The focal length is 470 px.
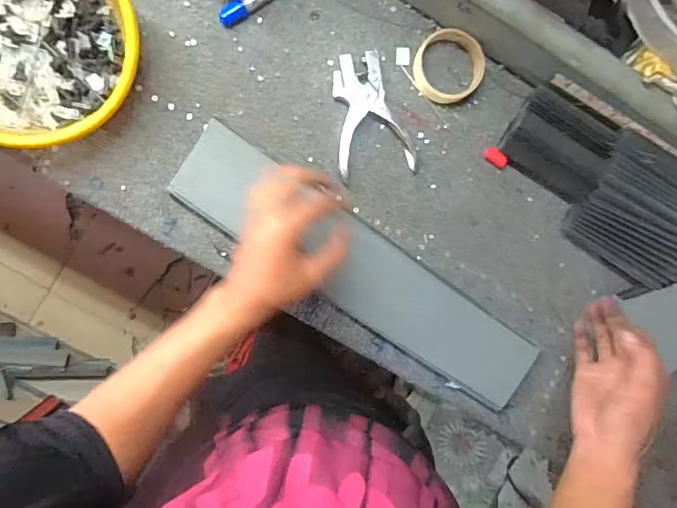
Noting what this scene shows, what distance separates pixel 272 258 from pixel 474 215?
29.8 centimetres

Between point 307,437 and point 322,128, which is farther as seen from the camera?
point 322,128

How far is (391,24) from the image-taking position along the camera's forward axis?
593 mm

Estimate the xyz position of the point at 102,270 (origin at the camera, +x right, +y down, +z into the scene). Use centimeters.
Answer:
(-70.2, 4.9, 138.5)

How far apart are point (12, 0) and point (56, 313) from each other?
3.750 ft

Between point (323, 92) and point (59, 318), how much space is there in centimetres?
124.2

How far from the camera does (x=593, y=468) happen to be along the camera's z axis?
1.499ft

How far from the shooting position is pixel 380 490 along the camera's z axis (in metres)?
0.376

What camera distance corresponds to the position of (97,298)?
140.1cm

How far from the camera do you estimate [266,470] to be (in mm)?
359

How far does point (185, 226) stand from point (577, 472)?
507 mm

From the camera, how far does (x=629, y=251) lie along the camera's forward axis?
2.008 feet

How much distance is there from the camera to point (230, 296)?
1.490ft

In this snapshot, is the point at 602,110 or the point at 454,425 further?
the point at 454,425

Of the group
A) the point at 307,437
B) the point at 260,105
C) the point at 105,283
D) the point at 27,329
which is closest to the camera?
the point at 307,437

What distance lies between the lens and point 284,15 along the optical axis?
57.4 cm

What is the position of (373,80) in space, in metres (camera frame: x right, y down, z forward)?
(0.044, -0.216, 0.579)

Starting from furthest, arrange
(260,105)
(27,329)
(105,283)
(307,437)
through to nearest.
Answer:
(105,283)
(27,329)
(260,105)
(307,437)

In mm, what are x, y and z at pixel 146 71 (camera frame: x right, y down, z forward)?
(-230, -219, 559)

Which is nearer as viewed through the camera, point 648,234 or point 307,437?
point 307,437

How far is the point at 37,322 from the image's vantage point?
55.80 inches

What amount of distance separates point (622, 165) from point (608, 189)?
3.3cm

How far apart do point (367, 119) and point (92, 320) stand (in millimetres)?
1193
